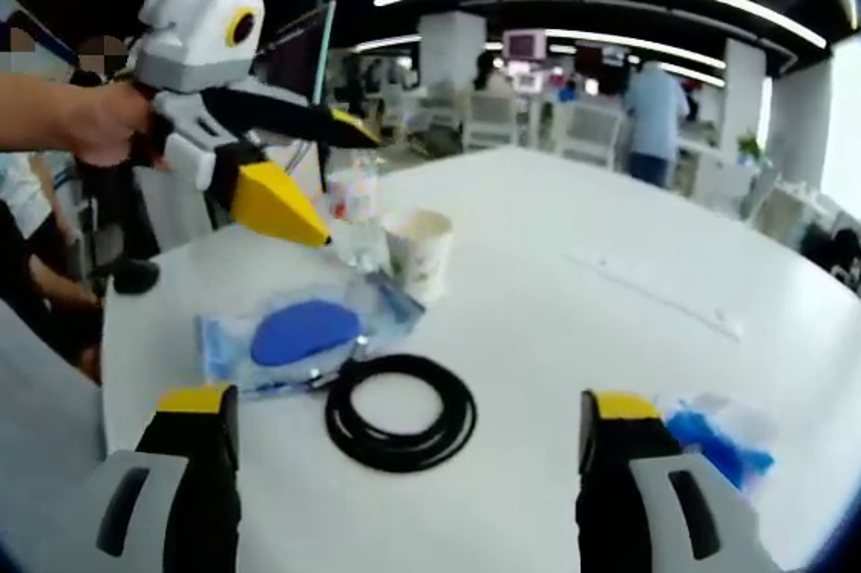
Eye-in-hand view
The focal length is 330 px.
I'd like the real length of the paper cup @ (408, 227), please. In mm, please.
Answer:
Around 98 millimetres
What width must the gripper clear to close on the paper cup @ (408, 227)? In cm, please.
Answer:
Around 5.9 centimetres
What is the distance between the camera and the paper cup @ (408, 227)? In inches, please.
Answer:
Around 13.9 inches
